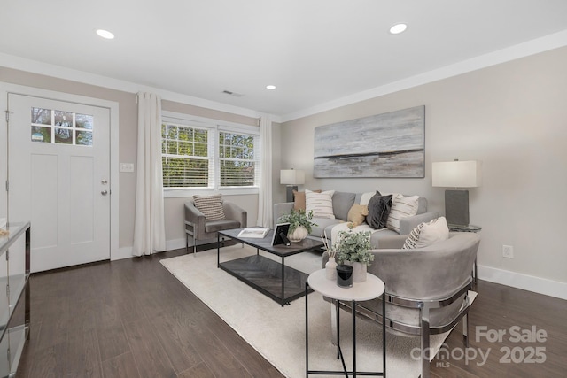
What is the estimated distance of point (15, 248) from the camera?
2.99 m

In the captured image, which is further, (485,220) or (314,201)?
(314,201)

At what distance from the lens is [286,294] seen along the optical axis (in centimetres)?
242

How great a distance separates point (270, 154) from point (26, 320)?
428cm

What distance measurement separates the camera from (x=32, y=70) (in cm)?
310

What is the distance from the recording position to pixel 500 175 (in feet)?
9.21

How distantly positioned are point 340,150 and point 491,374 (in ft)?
11.3

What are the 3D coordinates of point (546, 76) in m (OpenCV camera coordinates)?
(2.66, -1.14, 2.54)

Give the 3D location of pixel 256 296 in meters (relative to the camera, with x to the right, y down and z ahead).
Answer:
(-0.27, 1.06, 2.49)

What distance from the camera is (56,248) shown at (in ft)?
10.7

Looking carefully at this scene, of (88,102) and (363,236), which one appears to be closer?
(363,236)

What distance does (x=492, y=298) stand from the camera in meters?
2.43

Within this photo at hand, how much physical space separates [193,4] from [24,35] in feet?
6.41

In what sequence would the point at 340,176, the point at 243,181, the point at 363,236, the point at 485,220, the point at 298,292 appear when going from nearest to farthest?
the point at 363,236, the point at 298,292, the point at 485,220, the point at 340,176, the point at 243,181

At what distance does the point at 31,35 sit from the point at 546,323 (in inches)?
212

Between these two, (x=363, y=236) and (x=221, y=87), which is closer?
(x=363, y=236)

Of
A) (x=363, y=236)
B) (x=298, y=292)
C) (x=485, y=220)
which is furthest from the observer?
(x=485, y=220)

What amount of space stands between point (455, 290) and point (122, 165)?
420 cm

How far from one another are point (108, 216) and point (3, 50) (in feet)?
7.30

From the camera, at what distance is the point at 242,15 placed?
7.33ft

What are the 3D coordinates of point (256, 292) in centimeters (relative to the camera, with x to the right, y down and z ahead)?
(-28, 106, 257)

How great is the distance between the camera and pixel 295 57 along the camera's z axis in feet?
9.82

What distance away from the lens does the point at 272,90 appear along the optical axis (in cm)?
409
